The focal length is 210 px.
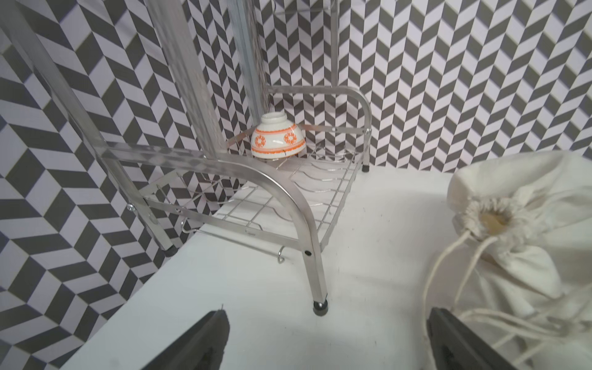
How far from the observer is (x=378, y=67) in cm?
46.1

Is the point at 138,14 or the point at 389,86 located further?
the point at 389,86

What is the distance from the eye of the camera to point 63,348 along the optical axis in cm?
25.1

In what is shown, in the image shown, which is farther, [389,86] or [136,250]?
[389,86]

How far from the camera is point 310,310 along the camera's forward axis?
24.7cm

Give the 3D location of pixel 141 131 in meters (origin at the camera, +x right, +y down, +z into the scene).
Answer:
(-0.244, -0.081, 0.312)

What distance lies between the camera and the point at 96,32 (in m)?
0.25

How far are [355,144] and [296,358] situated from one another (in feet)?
1.52

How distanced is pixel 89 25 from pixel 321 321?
0.42 m

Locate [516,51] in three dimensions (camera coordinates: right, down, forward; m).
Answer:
(0.403, -0.242, 0.388)

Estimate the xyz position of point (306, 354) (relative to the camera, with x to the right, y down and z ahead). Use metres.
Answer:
(0.004, 0.160, 0.213)

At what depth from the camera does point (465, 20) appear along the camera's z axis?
38.6cm

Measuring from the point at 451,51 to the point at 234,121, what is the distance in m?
0.49

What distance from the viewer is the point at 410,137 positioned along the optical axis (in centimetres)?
51.5

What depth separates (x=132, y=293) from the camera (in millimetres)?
322

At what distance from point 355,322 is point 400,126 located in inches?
17.10

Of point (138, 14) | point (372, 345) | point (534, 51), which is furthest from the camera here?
point (534, 51)

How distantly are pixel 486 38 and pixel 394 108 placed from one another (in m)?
0.19

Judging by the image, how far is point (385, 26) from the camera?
42.2 cm

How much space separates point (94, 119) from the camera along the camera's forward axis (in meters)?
0.26

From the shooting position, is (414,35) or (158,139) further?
(414,35)

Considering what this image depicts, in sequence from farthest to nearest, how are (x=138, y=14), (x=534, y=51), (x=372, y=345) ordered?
(x=534, y=51) > (x=138, y=14) > (x=372, y=345)

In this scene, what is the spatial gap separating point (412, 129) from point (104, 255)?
2.056 feet
